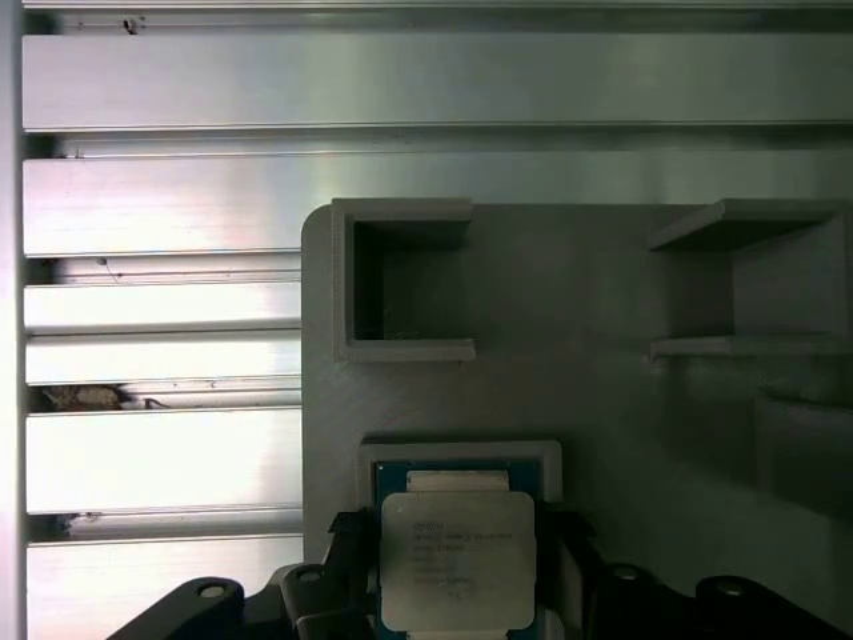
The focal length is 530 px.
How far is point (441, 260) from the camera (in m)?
0.163
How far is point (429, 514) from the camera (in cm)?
14.0
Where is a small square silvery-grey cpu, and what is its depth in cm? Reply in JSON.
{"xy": [457, 552], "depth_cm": 14.0}
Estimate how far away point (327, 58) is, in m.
0.169
